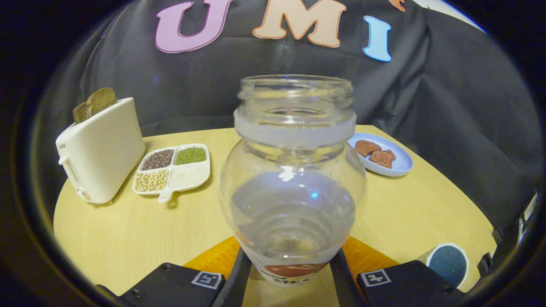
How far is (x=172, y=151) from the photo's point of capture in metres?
0.31

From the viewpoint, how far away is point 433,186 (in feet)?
0.96

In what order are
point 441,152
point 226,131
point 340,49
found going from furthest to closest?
point 441,152 → point 340,49 → point 226,131

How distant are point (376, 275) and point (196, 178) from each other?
258 millimetres

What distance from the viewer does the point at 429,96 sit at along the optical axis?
61.9 centimetres

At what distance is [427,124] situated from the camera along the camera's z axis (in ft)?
2.19

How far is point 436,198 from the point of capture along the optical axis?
250 millimetres

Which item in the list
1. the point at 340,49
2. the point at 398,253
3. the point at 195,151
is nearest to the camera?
the point at 398,253

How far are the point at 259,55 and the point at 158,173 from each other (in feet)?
1.65

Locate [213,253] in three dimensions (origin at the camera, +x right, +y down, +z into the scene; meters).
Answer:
(-0.043, 0.076, 0.095)

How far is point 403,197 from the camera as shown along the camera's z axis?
0.888ft

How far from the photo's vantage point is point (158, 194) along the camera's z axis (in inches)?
8.51

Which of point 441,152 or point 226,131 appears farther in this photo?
point 441,152

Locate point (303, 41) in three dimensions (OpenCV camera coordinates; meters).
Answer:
(0.091, -0.465, 0.495)

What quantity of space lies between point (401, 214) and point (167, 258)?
1.195 ft

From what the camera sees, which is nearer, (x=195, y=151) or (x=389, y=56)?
(x=195, y=151)

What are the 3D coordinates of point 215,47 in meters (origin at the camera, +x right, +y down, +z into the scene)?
(-0.199, -0.401, 0.445)

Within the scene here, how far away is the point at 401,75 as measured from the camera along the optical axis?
0.63 metres

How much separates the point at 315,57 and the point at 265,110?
2.084 ft

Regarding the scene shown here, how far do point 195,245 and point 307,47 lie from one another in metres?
0.69

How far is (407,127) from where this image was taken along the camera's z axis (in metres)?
0.78

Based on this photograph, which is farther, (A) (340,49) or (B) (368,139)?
(A) (340,49)

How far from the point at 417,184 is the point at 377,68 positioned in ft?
2.06
